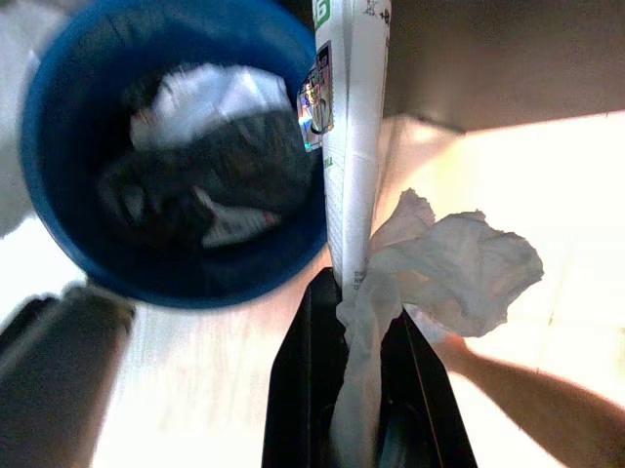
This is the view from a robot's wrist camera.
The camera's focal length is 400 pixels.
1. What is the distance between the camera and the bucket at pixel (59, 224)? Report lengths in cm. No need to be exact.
Roughly 29 cm
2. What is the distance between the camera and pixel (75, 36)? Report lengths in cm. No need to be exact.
Roughly 31 cm
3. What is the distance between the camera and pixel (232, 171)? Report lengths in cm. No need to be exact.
Roughly 40 cm
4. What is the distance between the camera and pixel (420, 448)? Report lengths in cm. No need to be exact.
Roughly 6 cm
